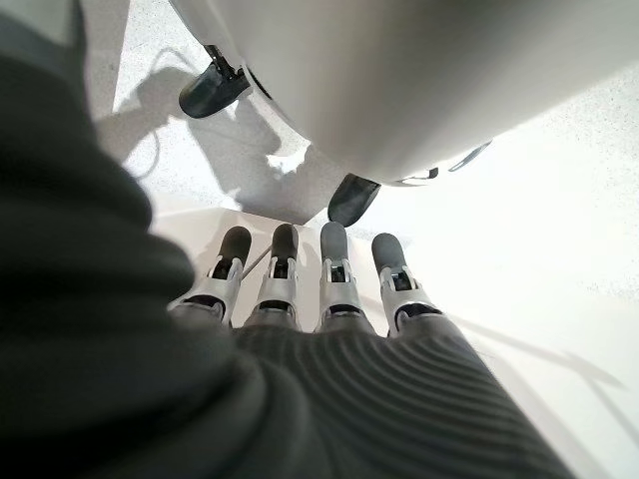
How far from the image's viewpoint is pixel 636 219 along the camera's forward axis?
0.486 meters

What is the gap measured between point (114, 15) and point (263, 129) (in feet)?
0.992

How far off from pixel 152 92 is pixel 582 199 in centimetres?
74.0

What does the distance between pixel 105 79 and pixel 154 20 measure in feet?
0.412

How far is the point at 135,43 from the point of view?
0.485m

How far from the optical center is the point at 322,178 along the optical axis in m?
0.501

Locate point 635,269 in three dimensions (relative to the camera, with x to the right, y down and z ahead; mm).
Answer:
(587, 48, 498)

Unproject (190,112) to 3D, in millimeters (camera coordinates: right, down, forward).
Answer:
(-164, -205, 471)

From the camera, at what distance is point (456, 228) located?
0.525 m

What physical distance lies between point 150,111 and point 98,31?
0.497 feet

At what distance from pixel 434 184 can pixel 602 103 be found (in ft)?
0.940

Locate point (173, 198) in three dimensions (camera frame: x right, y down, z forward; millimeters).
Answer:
(-205, -75, 505)

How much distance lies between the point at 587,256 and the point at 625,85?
0.284 metres

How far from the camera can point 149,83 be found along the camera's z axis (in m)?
0.494

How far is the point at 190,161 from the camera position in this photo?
512mm

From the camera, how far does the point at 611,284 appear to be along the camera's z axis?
508 millimetres

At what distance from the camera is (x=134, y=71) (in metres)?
0.492

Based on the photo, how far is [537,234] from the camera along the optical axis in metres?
0.511
